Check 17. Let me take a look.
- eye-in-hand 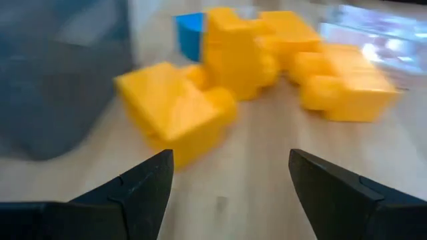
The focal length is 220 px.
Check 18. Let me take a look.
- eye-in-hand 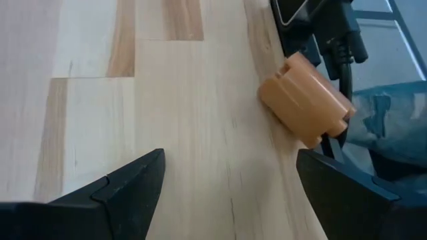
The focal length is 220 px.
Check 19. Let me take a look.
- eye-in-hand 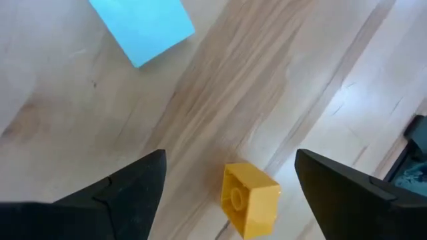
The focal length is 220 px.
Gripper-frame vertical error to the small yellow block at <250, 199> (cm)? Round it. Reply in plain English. On the wrist cam picture, the small yellow block at <250, 199> is away from where the fingers aim, vertically, by 2 centimeters down.
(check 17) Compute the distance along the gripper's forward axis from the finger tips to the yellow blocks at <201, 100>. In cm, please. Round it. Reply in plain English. Counting only the direction the gripper points, the yellow blocks at <201, 100> are ahead of the jaw tips by 3 centimeters.
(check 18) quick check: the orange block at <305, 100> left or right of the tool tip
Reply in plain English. To bring the tool in line with the orange block at <305, 100>, nudge it right.
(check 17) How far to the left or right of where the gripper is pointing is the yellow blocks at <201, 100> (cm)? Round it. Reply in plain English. The left-right offset of the yellow blocks at <201, 100> with respect to the end effector is 2 centimeters to the left.
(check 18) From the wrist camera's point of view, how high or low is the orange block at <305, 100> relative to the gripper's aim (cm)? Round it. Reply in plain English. In end-effector coordinates, the vertical delta from the gripper's pointing axis to the orange block at <305, 100> is 3 centimeters up.
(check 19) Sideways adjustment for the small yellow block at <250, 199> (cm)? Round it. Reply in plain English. Taken left-right from the claw, the small yellow block at <250, 199> is located 1 centimeter to the right.
